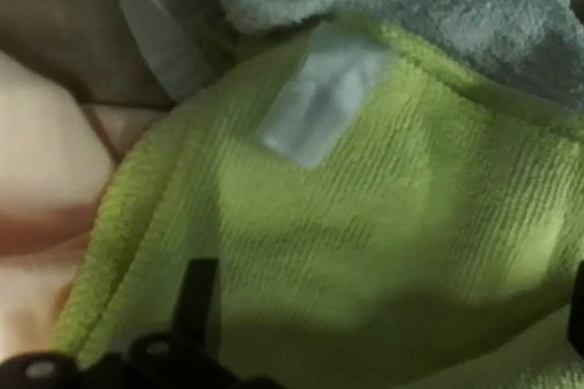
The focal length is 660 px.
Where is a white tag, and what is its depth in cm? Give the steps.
Pixel: (345, 63)
Edge pixels: (290, 158), (359, 34)
Size in the image = sqrt((359 - 290)^2 + (158 - 34)^2) = 142 px
Actual size ≈ 3.4 cm
Distance = focal length * actual size / size in the image = 660 * 3.4 / 142 = 15.8 cm
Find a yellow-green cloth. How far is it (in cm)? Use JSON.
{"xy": [401, 251], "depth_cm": 17.0}
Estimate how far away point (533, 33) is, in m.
0.182
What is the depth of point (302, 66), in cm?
15.6
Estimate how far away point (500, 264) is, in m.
0.170
